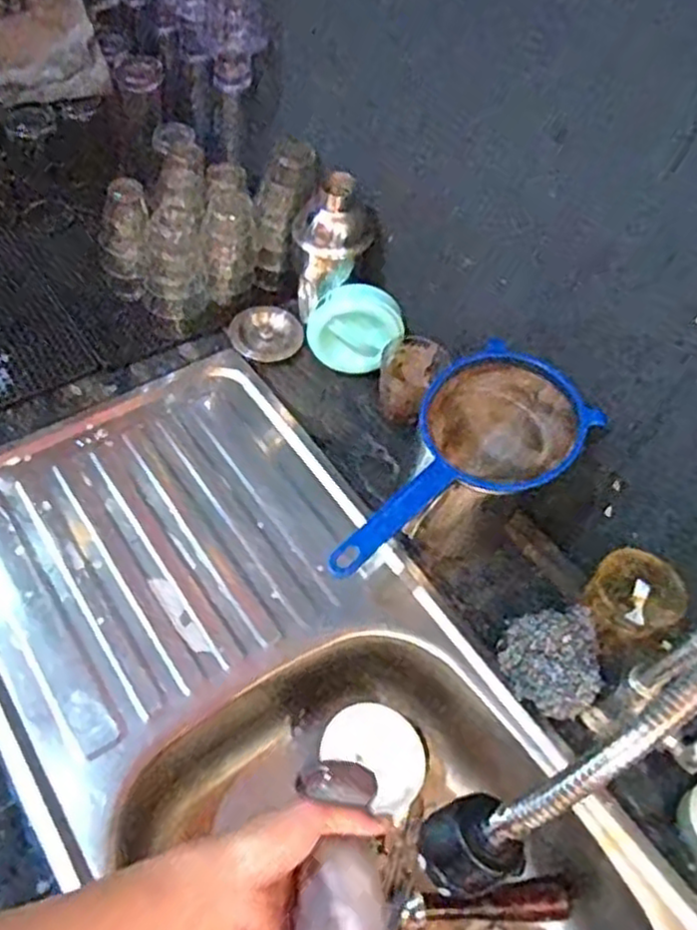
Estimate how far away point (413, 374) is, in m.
0.744
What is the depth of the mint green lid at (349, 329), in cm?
78.7
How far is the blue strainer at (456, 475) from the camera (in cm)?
62.5
